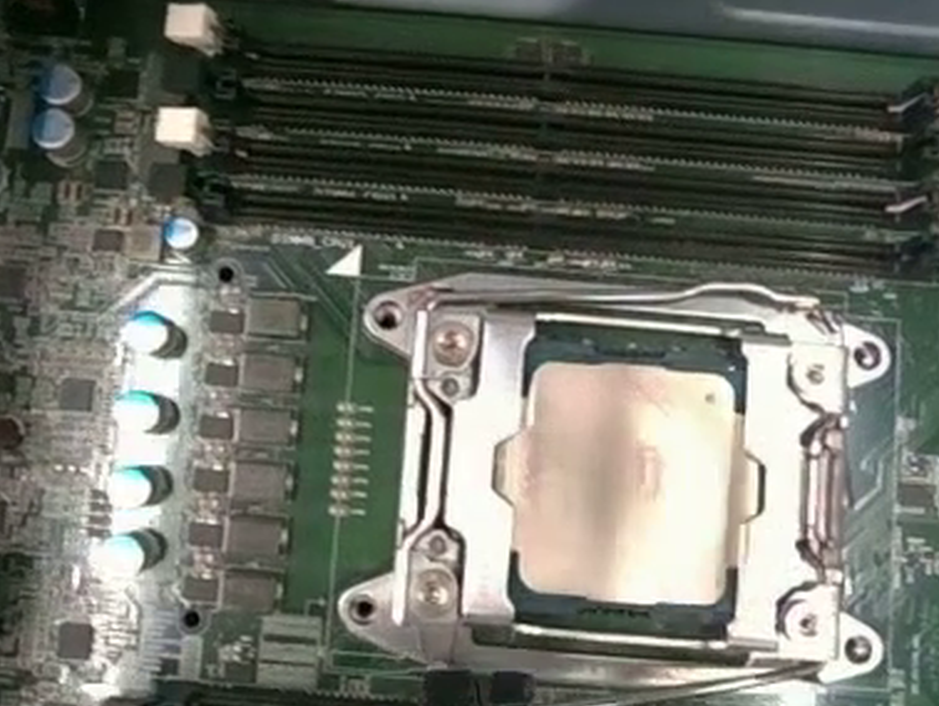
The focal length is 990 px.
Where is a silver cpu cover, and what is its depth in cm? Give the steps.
Pixel: (634, 485)
Edges: (404, 473), (843, 491)
Span in the image = √((843 - 404)² + (491 - 473)²) = 439 px
Actual span ≈ 8.2 cm
Distance from the camera = focal length · actual span / span in the image = 990 · 8.2 / 439 = 18.5 cm
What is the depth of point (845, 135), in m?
0.20
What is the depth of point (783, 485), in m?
0.18
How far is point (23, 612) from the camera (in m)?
0.18
